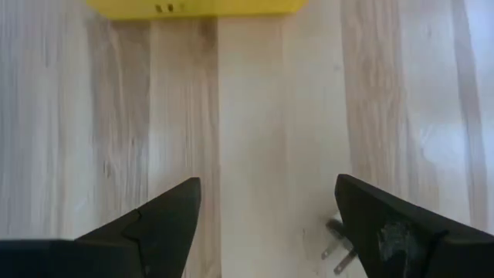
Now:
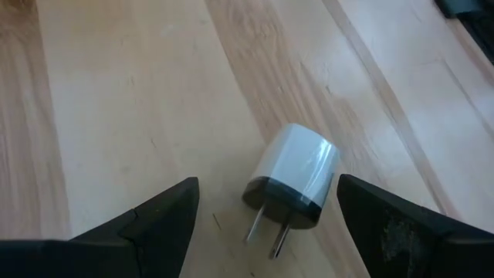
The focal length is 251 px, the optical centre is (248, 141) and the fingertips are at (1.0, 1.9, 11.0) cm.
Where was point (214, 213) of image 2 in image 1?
[303, 228]
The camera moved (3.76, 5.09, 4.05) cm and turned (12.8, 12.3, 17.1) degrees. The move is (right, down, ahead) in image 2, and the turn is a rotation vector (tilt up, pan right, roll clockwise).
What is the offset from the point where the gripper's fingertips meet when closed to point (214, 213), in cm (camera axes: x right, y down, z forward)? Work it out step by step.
Match in image 1: (303, 228)
Lens distortion: small
Without the rotation = (303, 228) rotated by (-12.8, -12.3, -17.1) degrees = (285, 278)
Shift in x = 285 - 214 = 71 px
Pixels from centre = 285 - 248 = 37 px
Depth = (focal length * move right - pixels from centre * move ahead) / shift = (251 * 3.76 - 37 * 4.05) / 71 = (943.76 - 149.85) / 71 = 793.91 / 71 = 11.2 cm
Right of the camera = (x - centre x) * depth / focal length = (214 - 248) * 11.2 / 251 = -1.5 cm
Down from the camera = (y - centre y) * depth / focal length = (213 - 141) * 11.2 / 251 = 3.2 cm
Offset = (right, down, depth) - fingertips = (-1.5, 3.2, 11.2) - (1.0, 1.9, 11.0) = (-2.5, 1.3, 0.2) cm
Is that point where the fingertips would close? maybe
